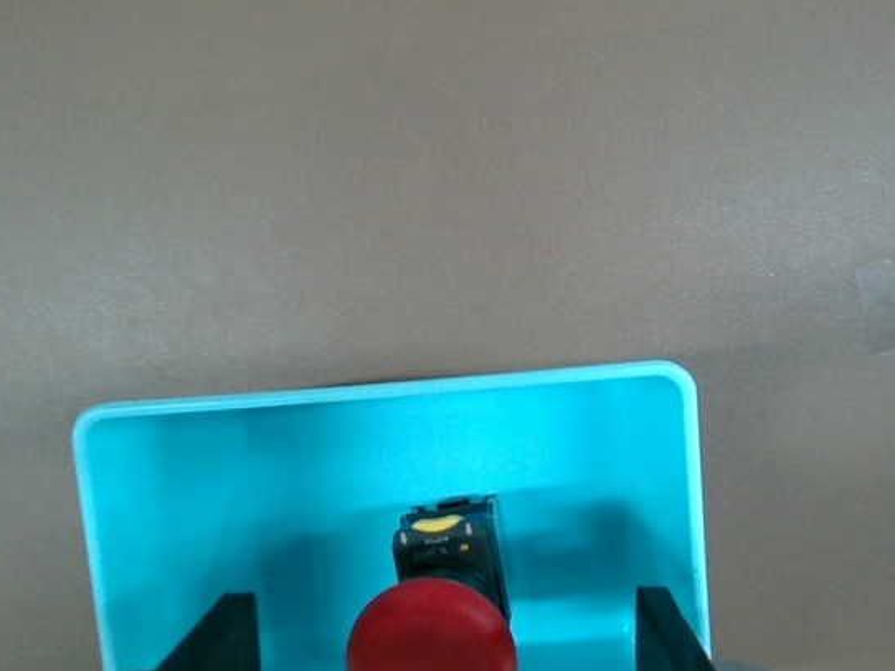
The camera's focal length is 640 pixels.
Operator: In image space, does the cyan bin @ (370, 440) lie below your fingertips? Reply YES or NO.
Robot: NO
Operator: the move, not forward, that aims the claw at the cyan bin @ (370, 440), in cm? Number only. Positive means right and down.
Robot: -3.0, -3.1
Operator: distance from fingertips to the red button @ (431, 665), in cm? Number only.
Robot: 2.5
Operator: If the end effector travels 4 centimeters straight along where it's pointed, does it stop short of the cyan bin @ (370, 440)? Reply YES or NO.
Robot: YES
